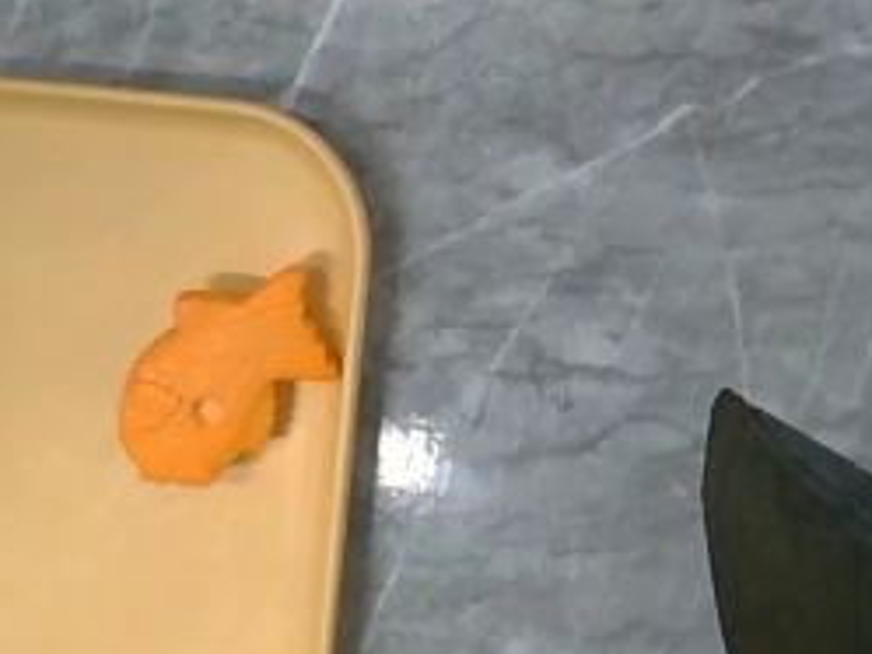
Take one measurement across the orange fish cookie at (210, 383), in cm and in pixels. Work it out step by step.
True span ≈ 5.8 cm
Edges: (130, 456), (306, 296)
Span in pixels = √((306 − 130)² + (456 − 296)²) = 238 px
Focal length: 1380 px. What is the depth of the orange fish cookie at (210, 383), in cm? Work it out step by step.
Depth = focal length × true span / span in pixels = 1380 × 5.8 / 238 = 33.6 cm
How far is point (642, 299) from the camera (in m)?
0.313
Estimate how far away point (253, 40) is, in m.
0.332
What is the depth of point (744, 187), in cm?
30.4
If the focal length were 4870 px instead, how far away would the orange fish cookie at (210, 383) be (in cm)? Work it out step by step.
Depth = focal length × true span / span in pixels = 4870 × 5.8 / 238 = 118.7 cm
